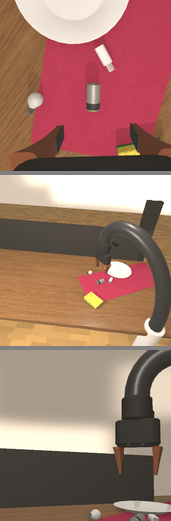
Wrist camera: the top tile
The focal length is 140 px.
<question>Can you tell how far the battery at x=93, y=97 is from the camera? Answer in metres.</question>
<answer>Roughly 0.248 m from the viewpoint.</answer>
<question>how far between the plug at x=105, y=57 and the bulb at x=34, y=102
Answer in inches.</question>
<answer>It's about 5.9 in.</answer>
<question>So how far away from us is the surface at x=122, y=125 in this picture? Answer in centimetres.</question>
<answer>28.0 cm or so.</answer>
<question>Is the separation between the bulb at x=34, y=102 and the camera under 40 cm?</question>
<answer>Yes.</answer>
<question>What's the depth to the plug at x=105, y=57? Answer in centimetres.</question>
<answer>Roughly 24.7 cm from the viewpoint.</answer>
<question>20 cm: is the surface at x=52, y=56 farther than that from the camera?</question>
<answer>Yes.</answer>
